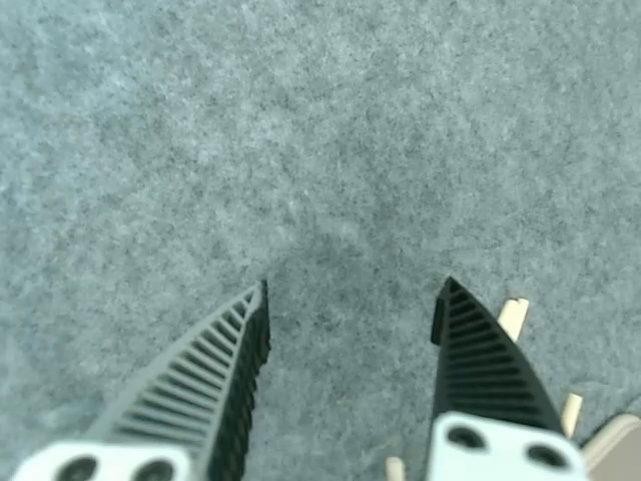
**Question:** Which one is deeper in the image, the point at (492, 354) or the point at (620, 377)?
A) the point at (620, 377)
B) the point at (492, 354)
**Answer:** A

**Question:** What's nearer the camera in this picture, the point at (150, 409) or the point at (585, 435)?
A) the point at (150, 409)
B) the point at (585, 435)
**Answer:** A

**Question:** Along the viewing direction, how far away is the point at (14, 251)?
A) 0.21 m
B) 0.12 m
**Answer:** B

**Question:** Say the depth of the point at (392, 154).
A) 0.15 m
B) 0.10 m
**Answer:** A

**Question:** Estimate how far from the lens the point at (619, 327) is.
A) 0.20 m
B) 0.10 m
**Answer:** A

